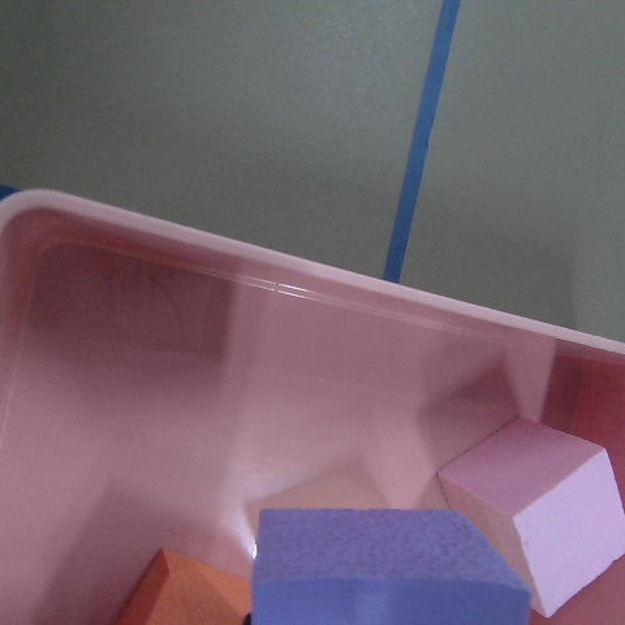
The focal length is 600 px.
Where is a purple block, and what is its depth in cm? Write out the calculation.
Pixel: (331, 567)
Opposite edges: (255, 567), (509, 567)
Apparent span = 509 - 255 = 254 px
Actual span: about 5.1 cm
Distance = focal length * actual span / apparent span = 600 * 5.1 / 254 = 12.0 cm
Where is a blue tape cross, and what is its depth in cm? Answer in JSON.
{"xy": [430, 94], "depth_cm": 30.3}
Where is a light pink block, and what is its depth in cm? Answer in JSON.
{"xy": [537, 487], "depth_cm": 29.2}
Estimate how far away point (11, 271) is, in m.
0.184
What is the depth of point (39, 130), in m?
0.236
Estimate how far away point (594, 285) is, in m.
0.364
